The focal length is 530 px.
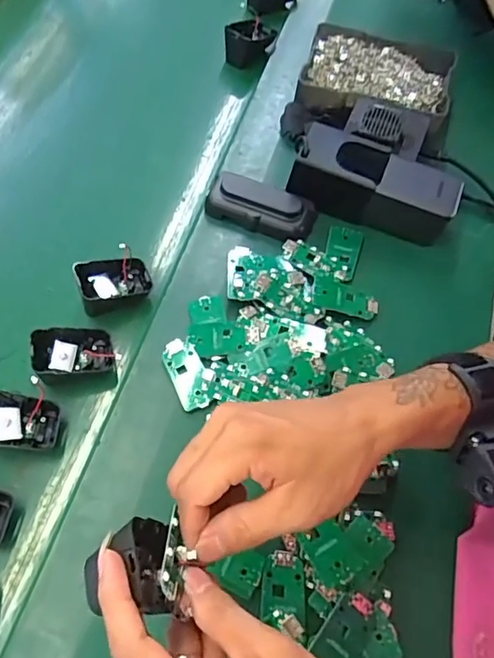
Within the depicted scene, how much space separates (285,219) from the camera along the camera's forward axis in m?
0.526

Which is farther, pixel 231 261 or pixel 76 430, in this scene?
pixel 231 261

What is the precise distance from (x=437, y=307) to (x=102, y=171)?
1.441ft

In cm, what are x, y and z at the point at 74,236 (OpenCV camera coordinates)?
(-23.2, -12.3, 68.1)

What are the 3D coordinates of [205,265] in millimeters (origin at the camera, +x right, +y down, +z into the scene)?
(-44, -63, 521)

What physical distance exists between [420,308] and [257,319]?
0.683ft

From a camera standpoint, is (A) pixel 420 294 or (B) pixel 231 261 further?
(A) pixel 420 294

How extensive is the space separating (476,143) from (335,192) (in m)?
0.335

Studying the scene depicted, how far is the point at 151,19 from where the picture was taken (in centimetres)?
94.8

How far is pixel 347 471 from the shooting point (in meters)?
0.283

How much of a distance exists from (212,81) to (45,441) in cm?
84.5

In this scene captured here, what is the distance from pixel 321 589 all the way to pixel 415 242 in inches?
13.45

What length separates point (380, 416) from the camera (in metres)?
0.300

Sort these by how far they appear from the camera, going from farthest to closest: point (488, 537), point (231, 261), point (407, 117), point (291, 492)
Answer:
1. point (407, 117)
2. point (231, 261)
3. point (488, 537)
4. point (291, 492)

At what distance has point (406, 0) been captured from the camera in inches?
30.47

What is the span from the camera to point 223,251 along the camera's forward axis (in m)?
0.526

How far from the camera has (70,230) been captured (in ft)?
2.214

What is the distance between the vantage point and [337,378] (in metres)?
0.462

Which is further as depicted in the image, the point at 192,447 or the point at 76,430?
the point at 76,430

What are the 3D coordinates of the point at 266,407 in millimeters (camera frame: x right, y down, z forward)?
(9, 44, 295)

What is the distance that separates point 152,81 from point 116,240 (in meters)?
0.458

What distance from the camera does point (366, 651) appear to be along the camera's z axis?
0.372 metres

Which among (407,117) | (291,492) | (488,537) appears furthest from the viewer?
(407,117)
